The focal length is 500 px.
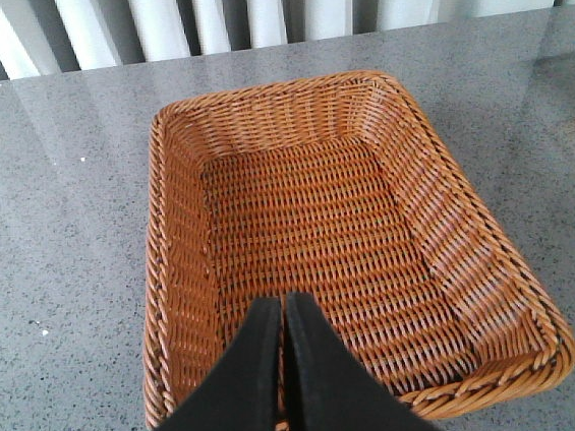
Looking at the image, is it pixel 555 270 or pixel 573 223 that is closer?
pixel 555 270

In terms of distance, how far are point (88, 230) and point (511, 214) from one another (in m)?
0.377

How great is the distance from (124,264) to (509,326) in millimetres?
299

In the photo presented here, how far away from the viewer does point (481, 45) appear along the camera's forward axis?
0.647 metres

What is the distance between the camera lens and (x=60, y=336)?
1.250 ft

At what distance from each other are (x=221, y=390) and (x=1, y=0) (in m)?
0.660

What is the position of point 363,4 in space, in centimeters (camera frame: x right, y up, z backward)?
(10.4, 28.7, -67.2)

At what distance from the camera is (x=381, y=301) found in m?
0.370

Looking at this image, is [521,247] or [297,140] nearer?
[521,247]

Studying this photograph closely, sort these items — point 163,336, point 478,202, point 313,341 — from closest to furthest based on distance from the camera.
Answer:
point 313,341 → point 163,336 → point 478,202

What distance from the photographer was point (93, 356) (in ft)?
1.207

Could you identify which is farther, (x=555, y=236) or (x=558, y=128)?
(x=558, y=128)

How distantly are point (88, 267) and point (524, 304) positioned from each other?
0.335 m

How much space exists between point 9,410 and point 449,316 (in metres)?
0.307

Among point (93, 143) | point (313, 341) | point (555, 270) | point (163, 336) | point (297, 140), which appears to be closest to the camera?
point (313, 341)

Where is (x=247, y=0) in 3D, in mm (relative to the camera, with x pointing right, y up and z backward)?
(-51, 277, -636)

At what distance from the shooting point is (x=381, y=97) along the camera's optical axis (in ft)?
1.585

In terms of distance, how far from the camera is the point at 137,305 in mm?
395

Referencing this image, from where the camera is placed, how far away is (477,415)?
0.320 m

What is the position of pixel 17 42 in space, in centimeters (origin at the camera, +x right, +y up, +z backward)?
(-33.4, 21.5, -62.0)

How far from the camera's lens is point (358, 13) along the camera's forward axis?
2.234ft

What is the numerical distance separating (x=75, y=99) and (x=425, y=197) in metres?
0.444

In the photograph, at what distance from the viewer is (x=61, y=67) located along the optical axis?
0.682 metres
